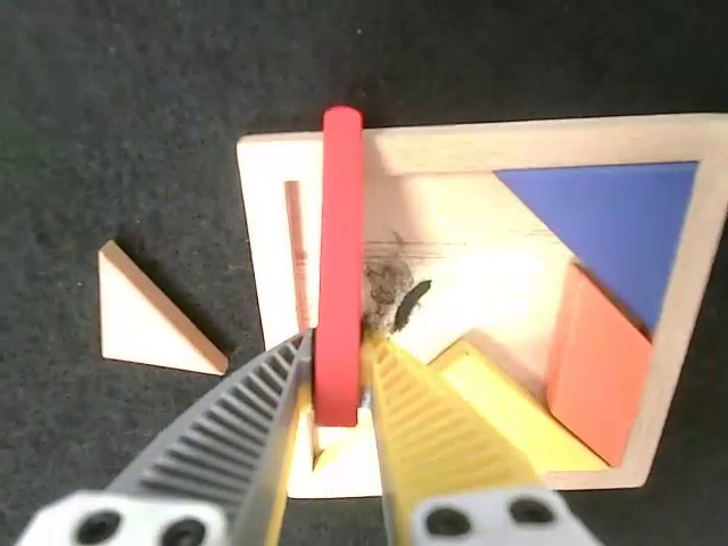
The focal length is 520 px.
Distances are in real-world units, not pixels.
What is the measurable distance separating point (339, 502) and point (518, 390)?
0.077m

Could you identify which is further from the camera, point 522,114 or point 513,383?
point 513,383

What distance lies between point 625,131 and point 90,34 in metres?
0.120

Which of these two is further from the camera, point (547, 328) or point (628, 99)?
point (547, 328)

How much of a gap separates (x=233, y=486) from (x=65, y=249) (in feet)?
0.295

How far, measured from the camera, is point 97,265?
14.0 centimetres

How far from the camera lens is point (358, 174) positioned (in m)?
0.111

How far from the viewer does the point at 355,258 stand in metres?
0.111

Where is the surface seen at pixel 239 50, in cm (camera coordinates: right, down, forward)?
(-2.5, -4.7, 11.3)

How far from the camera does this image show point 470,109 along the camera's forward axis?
4.68 inches

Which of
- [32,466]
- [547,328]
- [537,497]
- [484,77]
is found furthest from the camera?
[32,466]

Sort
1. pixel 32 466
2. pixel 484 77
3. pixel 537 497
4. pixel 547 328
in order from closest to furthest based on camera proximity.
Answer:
pixel 537 497 → pixel 484 77 → pixel 547 328 → pixel 32 466

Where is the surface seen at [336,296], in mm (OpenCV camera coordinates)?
(-3, 6, 111)

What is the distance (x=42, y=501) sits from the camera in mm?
184

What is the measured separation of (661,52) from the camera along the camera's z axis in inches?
4.42

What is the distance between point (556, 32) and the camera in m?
0.111

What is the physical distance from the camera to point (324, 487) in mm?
175

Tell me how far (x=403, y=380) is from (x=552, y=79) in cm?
7.4

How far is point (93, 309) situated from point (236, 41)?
0.084 meters

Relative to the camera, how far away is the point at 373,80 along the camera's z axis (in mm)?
116

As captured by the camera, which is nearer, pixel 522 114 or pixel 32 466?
pixel 522 114

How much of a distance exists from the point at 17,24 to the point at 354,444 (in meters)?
0.141

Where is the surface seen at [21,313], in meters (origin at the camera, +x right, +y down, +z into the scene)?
(-0.094, 0.013, 0.147)
